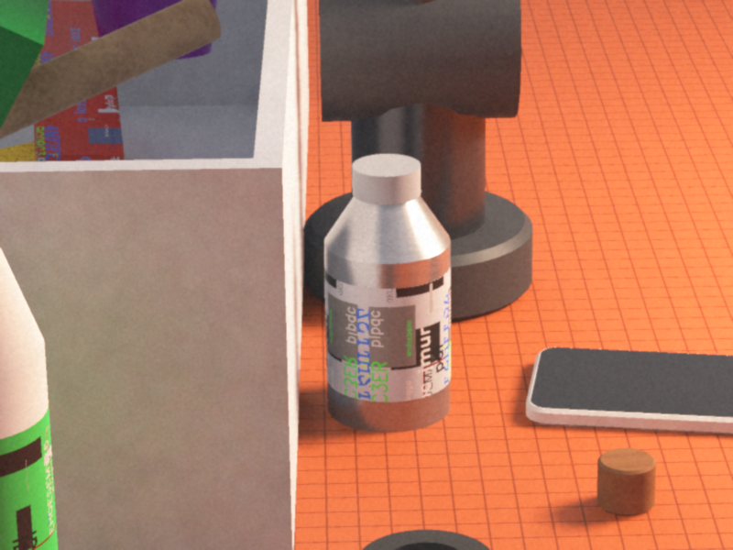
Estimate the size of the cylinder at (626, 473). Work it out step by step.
Actual size ≈ 2.9 cm
Opposite edges: (626, 448), (626, 515)
Size in pixels = 515 - 448 = 67 px
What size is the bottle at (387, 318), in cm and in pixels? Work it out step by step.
Actual size ≈ 12.3 cm
Opposite edges: (387, 154), (387, 432)
Size in pixels = 432 - 154 = 278 px
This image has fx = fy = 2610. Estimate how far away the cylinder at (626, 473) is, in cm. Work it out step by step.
Depth = focal length * actual size / size in pixels = 2610 * 2.9 / 67 = 113.0 cm
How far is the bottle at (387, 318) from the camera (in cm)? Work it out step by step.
Depth = focal length * actual size / size in pixels = 2610 * 12.3 / 278 = 115.5 cm
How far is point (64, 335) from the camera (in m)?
1.003
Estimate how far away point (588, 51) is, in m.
1.690
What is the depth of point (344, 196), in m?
1.341
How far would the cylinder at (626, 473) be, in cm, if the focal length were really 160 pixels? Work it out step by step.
Depth = focal length * actual size / size in pixels = 160 * 2.9 / 67 = 6.9 cm
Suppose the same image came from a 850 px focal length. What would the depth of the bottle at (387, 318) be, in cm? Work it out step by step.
Depth = focal length * actual size / size in pixels = 850 * 12.3 / 278 = 37.6 cm
